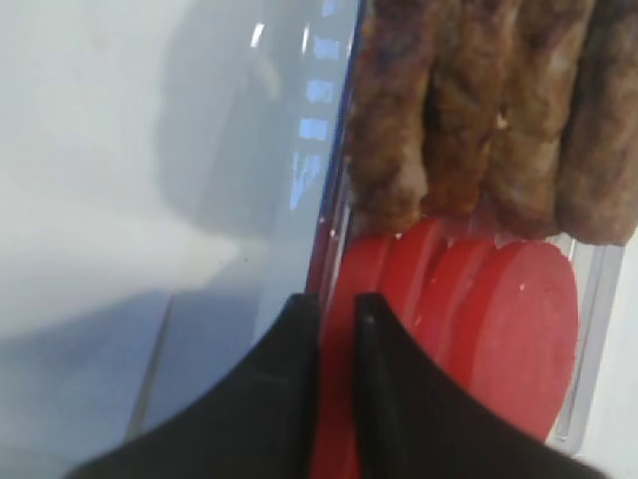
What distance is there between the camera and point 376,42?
0.314 ft

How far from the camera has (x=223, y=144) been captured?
0.574 feet

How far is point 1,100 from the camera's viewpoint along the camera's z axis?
0.526 feet

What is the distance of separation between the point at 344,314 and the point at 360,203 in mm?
27

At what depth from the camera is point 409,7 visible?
0.095m

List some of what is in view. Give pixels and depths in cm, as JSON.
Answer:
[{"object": "tomato slice", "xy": [333, 426], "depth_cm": 11.7}]

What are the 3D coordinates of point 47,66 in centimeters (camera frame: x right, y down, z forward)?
(-7.5, -4.8, 16.2)

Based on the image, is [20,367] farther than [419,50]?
Yes

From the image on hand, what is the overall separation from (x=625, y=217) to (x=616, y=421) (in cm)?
10.9

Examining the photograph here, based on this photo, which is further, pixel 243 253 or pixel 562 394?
pixel 562 394

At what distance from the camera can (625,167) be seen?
0.478 feet

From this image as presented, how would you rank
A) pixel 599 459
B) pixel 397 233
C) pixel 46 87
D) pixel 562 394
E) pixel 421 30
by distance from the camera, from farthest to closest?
pixel 599 459
pixel 562 394
pixel 46 87
pixel 397 233
pixel 421 30

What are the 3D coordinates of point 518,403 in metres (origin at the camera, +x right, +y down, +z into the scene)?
(0.061, 0.050, 0.177)

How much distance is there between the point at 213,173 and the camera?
0.176m

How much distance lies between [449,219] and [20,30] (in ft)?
0.415

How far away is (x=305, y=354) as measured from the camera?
0.092 meters

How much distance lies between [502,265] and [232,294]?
3.24 inches

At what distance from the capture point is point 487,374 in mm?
158
